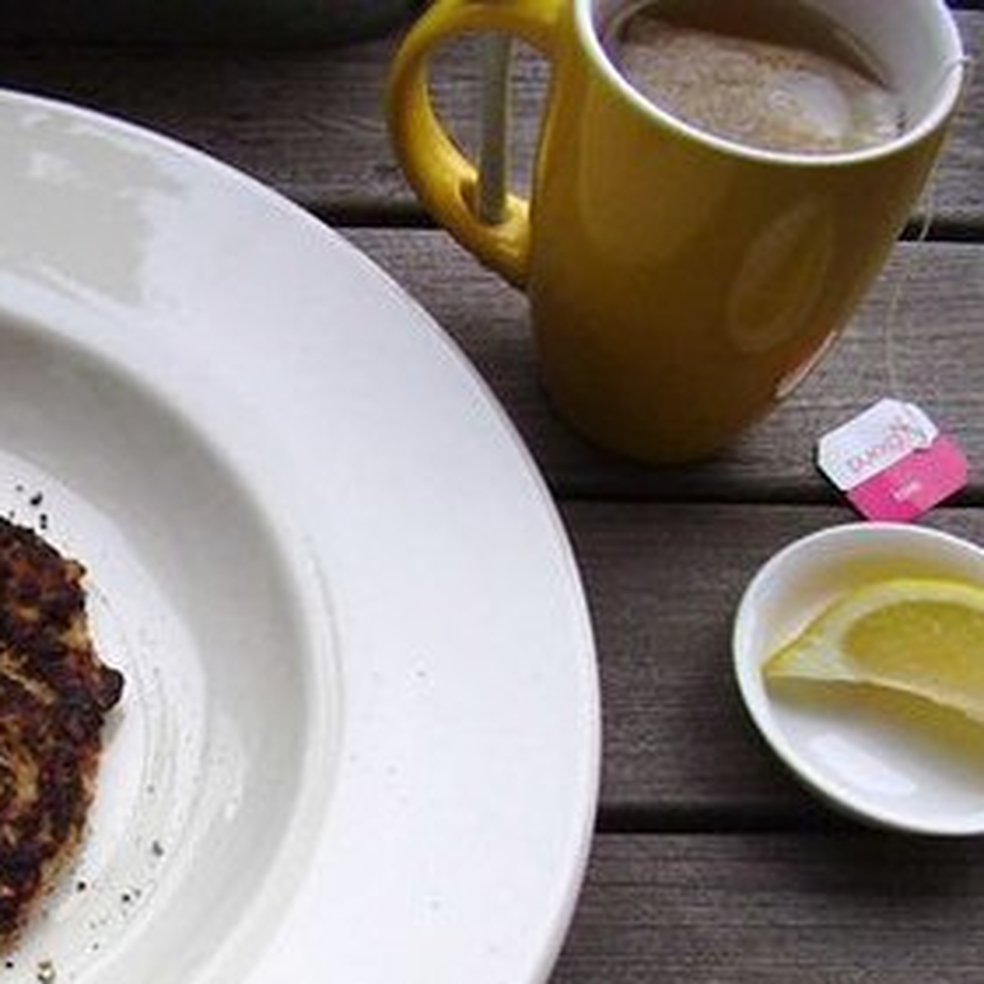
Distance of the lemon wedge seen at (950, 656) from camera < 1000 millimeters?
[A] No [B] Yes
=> B
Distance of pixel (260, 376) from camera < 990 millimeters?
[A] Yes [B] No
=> A
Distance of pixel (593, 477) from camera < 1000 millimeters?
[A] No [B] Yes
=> B
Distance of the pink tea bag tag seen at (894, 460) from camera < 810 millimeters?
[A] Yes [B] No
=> A
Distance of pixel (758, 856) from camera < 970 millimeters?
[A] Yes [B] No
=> A
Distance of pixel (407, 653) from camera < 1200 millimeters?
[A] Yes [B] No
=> A
